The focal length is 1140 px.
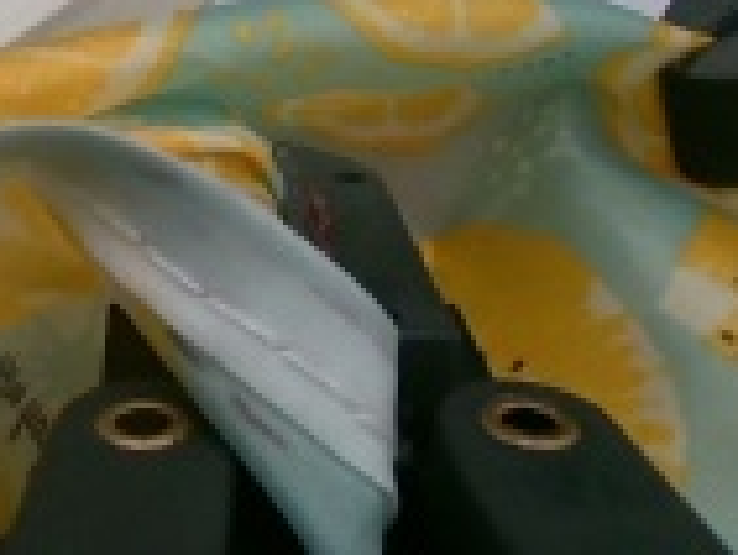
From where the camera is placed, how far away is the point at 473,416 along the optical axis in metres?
0.074

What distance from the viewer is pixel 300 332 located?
8.0 cm

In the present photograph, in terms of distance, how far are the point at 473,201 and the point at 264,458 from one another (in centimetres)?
6.8

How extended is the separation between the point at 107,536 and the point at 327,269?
1.07 inches

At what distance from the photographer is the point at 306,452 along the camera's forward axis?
0.076 m

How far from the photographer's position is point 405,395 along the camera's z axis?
8.2cm

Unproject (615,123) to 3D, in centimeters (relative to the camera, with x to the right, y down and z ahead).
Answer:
(2.7, -1.8, 13.3)

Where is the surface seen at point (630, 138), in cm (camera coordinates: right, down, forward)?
(2.8, -1.6, 13.2)

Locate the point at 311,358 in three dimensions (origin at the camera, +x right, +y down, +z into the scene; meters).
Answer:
(-0.004, 0.005, 0.079)

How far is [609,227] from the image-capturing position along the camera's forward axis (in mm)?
131

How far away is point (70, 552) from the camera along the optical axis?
6.1cm

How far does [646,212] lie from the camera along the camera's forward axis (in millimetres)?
131

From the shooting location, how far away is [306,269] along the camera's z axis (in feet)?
0.267

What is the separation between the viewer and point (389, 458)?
7.8 centimetres

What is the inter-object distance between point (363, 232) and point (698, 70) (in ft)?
0.172
